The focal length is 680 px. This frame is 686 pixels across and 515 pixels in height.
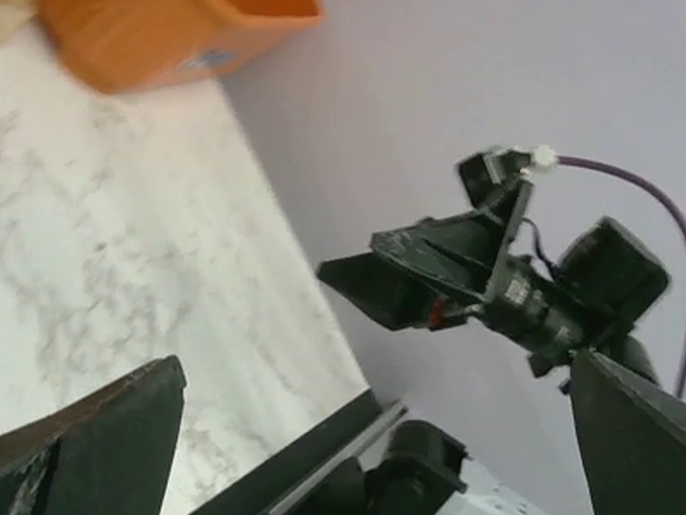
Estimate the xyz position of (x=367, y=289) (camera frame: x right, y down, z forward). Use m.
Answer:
(0.019, 0.025, 0.517)

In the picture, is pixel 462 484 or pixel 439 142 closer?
pixel 462 484

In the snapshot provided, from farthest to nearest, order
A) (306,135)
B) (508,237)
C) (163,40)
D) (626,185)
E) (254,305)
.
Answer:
(306,135) → (626,185) → (254,305) → (163,40) → (508,237)

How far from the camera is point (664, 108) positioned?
0.774 metres

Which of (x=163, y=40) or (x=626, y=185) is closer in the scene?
(x=163, y=40)

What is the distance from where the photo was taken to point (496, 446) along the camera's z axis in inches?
34.67

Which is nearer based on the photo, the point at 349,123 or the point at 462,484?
the point at 462,484

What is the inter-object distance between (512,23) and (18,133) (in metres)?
0.575

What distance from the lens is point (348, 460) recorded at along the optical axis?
73.9 cm

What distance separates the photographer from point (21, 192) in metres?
0.539

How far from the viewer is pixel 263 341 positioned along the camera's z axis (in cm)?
72.5

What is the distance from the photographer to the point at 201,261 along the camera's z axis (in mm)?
698

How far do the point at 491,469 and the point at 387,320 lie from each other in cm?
46.0

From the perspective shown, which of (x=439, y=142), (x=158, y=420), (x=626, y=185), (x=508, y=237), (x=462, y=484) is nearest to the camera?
(x=158, y=420)

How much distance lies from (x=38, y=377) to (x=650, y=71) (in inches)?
28.02

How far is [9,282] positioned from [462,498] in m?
0.394

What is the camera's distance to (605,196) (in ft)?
2.652

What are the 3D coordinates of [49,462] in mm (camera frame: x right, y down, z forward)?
(-39, 28, 92)

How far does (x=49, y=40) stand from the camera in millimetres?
662

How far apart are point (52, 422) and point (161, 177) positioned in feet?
2.069

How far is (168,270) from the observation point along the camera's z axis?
64.7cm

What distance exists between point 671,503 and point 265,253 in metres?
0.744

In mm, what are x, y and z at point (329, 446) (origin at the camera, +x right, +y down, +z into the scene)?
(-14, 206, 734)
